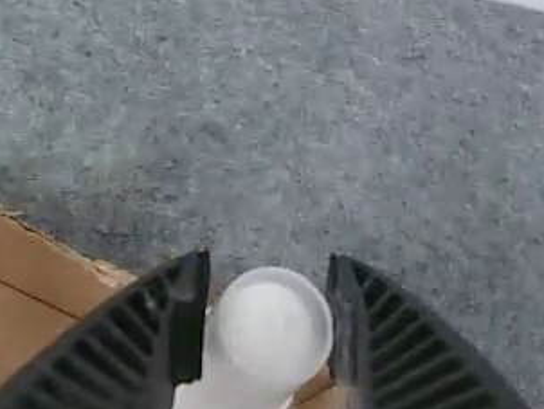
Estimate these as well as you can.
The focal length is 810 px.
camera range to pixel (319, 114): 33.8 centimetres
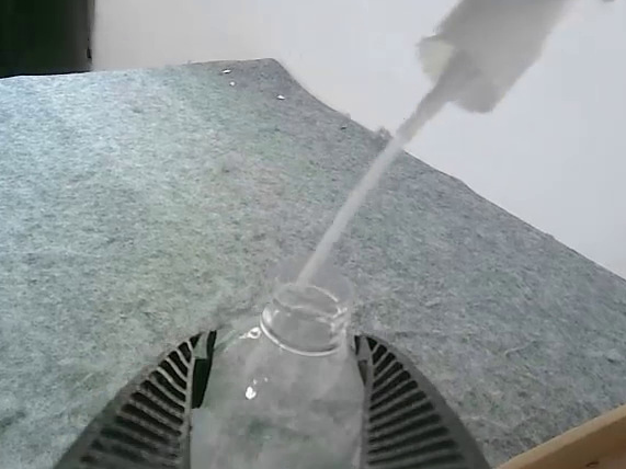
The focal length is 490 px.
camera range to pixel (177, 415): 9.5 centimetres
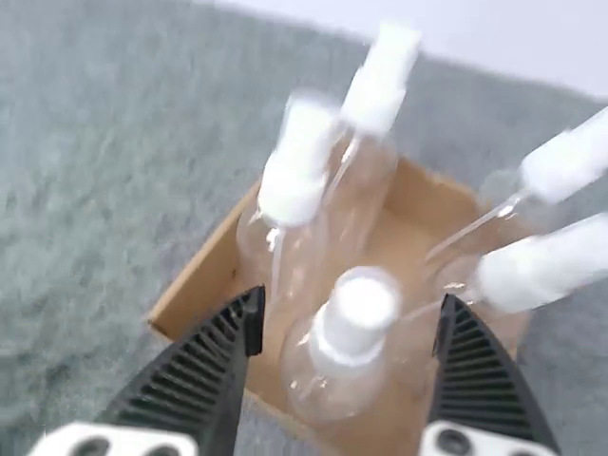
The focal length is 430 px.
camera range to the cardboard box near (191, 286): 23.9 centimetres
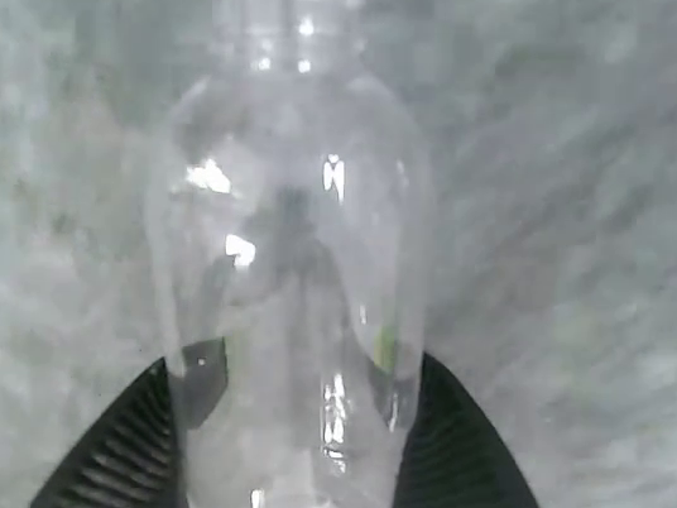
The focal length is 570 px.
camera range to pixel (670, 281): 10.6 centimetres
